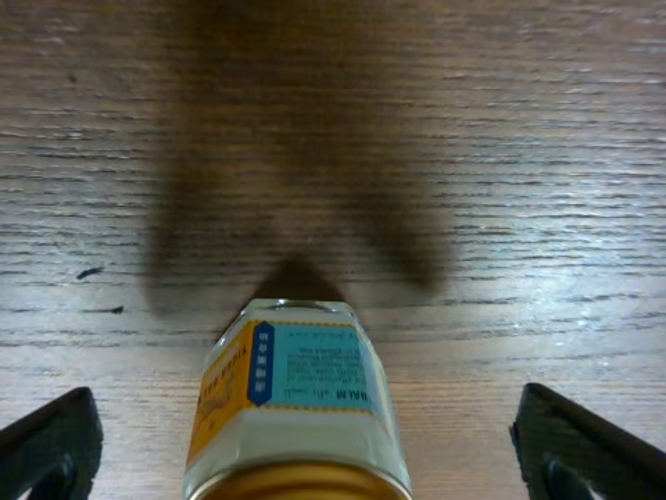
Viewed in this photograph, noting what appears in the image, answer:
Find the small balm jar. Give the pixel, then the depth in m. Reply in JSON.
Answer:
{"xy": [290, 403], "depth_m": 0.079}

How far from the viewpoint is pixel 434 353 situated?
0.12 m

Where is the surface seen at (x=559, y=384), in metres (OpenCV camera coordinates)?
(0.065, 0.038, 0.131)

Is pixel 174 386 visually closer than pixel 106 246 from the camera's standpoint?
No

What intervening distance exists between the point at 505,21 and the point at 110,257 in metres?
0.09

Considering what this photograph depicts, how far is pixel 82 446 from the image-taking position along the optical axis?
86 millimetres

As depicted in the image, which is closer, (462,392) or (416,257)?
(416,257)

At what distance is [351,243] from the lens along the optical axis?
0.325ft

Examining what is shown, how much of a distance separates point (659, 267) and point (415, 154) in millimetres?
69

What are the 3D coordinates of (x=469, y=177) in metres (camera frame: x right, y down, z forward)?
(0.028, -0.015, 0.093)

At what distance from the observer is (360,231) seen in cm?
9.7

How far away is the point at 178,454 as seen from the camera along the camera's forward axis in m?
0.14

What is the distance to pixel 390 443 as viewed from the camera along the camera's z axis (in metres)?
0.08

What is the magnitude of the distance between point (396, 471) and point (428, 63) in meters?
0.07

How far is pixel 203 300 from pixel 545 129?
82 mm

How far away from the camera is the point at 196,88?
0.08 m

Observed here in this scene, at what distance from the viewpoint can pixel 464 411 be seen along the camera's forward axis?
0.14 m

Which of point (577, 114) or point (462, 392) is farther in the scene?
point (462, 392)
